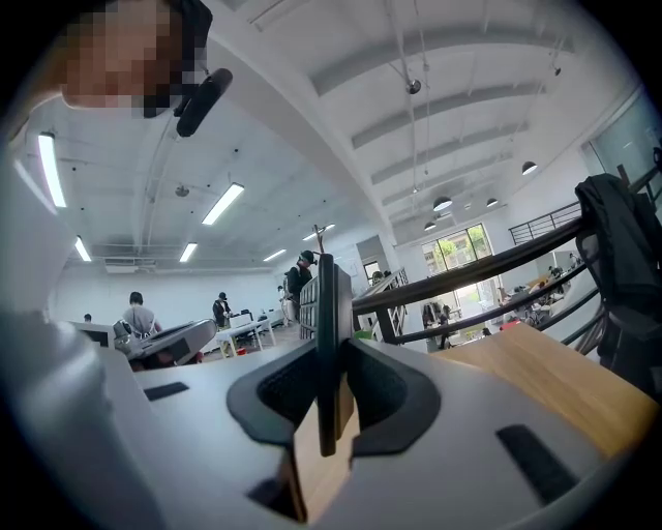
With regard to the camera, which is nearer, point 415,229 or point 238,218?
point 238,218

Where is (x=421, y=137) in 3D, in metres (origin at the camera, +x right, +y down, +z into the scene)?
(2.191, -3.132, 2.953)

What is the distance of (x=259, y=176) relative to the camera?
3.07m

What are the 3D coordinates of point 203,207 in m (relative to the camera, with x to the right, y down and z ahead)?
(-3.312, -1.414, 3.182)

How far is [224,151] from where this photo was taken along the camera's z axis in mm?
2098

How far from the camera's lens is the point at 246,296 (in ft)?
19.94

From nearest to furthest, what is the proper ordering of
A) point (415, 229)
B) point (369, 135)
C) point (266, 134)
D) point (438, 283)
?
point (438, 283)
point (266, 134)
point (369, 135)
point (415, 229)

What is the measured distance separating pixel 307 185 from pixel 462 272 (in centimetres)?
422.9

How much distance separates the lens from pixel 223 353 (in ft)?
10.66

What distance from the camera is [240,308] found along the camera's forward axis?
5.69 metres

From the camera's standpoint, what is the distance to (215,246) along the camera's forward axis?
533.4 centimetres

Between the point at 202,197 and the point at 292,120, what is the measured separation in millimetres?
3548

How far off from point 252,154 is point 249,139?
0.37 m

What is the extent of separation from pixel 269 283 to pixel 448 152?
27.863ft

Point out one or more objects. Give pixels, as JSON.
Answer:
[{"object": "dark jacket", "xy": [621, 243]}, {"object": "calculator", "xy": [325, 310]}]

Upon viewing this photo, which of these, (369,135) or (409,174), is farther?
(409,174)

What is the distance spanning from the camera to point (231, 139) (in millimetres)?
1930

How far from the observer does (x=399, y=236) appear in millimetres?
6921
